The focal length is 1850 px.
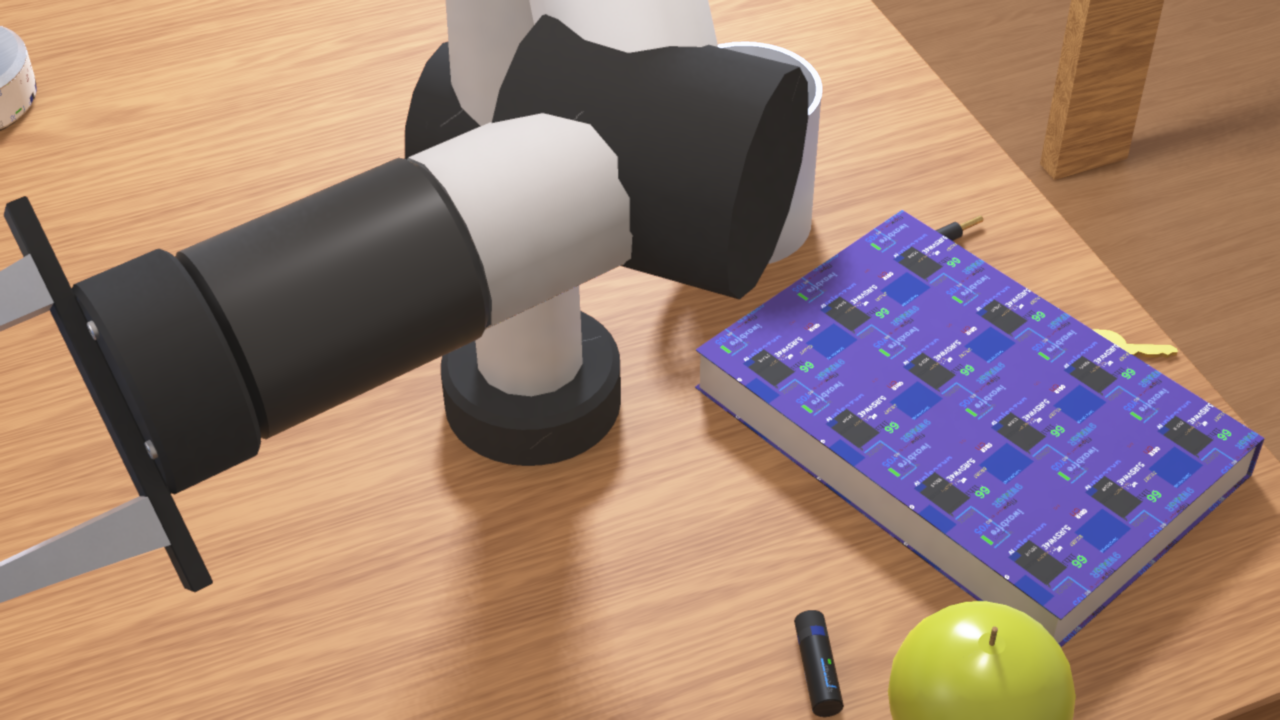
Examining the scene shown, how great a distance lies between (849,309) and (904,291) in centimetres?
3.3

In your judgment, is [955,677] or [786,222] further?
[786,222]

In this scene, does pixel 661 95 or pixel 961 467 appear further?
pixel 961 467

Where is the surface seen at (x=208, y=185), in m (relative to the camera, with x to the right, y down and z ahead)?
(-0.255, -0.103, 1.094)

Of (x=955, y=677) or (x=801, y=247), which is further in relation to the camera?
(x=801, y=247)

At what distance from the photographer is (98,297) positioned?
47.7 centimetres

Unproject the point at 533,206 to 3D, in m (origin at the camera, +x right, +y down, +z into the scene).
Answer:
(-0.029, -0.042, 0.513)

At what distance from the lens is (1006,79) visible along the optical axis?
2.716 meters

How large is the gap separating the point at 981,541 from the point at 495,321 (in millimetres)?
406

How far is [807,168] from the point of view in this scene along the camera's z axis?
101.4 centimetres

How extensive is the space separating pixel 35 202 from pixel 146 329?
0.659 m

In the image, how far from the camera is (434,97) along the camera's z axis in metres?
0.814

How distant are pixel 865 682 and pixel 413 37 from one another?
1.835ft

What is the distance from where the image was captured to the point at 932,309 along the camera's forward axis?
0.975 meters

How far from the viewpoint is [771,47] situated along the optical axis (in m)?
1.028

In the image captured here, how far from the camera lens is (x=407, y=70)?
1173mm

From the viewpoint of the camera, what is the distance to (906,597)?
2.883 feet

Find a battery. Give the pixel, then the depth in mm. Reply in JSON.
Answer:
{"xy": [818, 663], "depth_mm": 835}
